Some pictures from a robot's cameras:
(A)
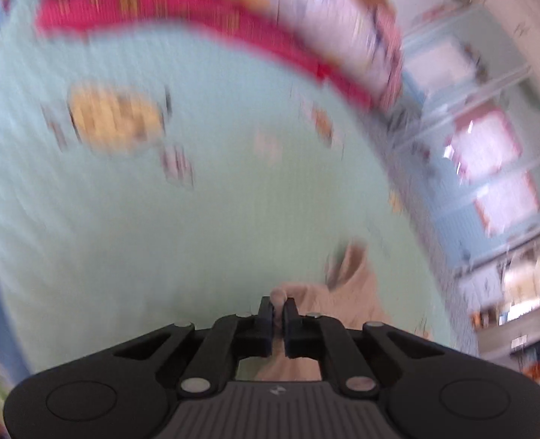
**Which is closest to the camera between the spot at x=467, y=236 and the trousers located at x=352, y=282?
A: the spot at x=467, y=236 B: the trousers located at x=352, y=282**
B: the trousers located at x=352, y=282

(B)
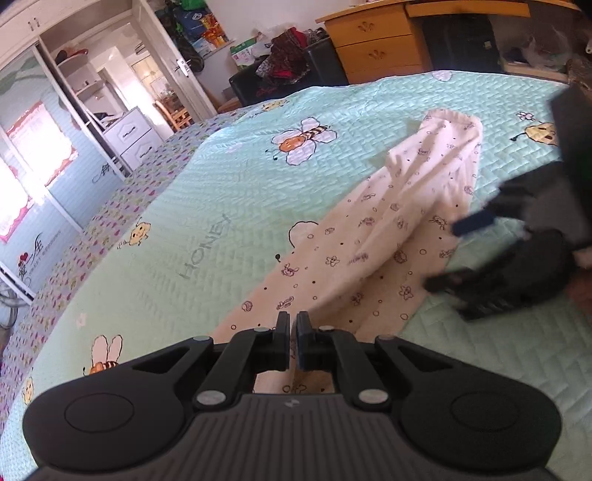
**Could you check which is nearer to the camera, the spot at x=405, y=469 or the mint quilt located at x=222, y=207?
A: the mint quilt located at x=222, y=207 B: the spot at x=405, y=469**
B: the spot at x=405, y=469

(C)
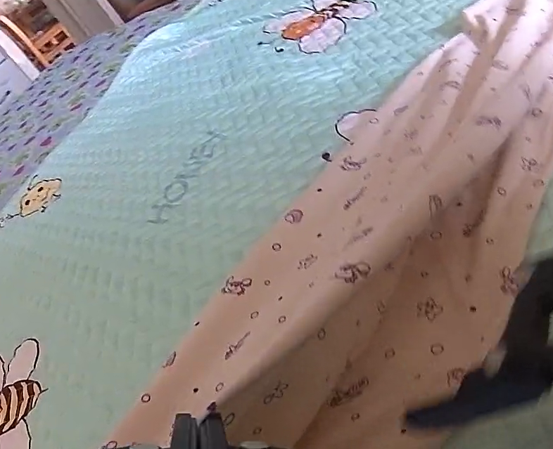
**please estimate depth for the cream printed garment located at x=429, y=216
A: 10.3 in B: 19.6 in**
A: 10.3 in

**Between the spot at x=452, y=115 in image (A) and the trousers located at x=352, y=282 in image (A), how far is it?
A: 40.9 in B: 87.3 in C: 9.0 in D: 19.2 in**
B: 87.3 in

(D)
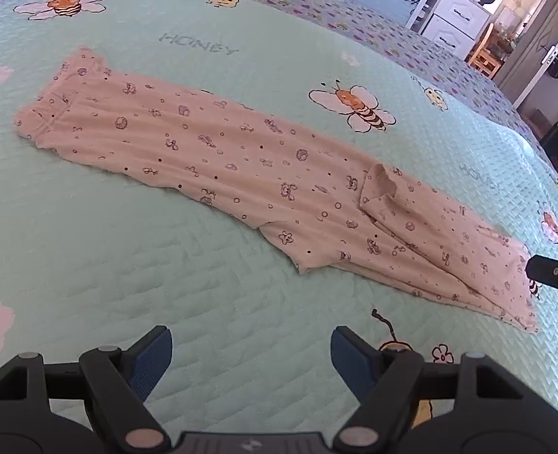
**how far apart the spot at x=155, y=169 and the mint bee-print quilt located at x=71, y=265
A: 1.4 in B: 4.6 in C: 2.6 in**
B: 4.6 in

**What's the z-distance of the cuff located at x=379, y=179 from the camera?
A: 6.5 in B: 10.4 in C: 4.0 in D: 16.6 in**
D: 16.6 in

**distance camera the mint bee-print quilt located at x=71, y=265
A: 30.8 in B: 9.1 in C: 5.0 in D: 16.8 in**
B: 9.1 in

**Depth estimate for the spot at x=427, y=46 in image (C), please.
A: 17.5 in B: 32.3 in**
A: 17.5 in

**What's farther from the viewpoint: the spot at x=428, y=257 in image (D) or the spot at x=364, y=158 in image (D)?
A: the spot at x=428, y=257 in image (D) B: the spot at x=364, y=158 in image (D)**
B: the spot at x=364, y=158 in image (D)

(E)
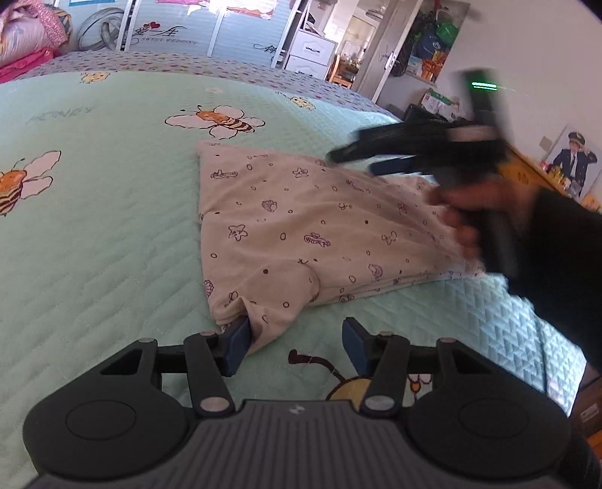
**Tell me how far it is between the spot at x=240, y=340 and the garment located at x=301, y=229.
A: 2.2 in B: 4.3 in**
B: 4.3 in

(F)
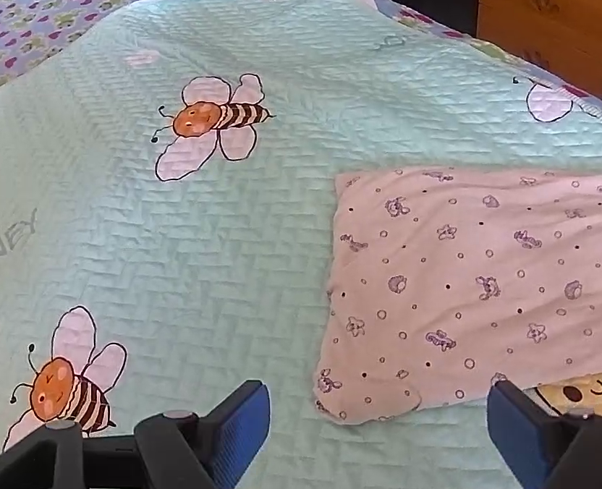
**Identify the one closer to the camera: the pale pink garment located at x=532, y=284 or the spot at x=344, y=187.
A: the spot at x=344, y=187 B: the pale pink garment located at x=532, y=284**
B: the pale pink garment located at x=532, y=284

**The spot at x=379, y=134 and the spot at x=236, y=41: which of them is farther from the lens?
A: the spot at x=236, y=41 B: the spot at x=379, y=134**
A: the spot at x=236, y=41

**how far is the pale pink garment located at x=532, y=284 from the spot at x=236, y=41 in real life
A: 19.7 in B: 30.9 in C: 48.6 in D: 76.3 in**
A: 19.7 in

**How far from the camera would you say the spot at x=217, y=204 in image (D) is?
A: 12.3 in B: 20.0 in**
A: 12.3 in

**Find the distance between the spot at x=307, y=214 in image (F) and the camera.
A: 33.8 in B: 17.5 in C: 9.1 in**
B: 17.5 in

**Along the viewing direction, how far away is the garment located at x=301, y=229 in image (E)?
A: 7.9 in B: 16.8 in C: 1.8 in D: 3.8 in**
A: 7.9 in

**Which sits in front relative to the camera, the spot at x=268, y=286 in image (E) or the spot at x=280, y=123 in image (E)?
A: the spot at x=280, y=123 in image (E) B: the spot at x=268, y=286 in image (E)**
B: the spot at x=268, y=286 in image (E)

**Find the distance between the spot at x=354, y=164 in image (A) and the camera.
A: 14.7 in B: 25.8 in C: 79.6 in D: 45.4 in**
B: 25.8 in

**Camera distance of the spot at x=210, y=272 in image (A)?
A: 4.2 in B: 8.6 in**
B: 8.6 in

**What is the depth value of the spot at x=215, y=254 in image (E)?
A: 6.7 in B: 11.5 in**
A: 6.7 in

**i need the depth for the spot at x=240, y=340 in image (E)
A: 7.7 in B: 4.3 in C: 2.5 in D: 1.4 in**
B: 4.3 in

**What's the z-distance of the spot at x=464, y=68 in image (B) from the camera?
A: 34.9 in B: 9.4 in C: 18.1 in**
A: 34.9 in

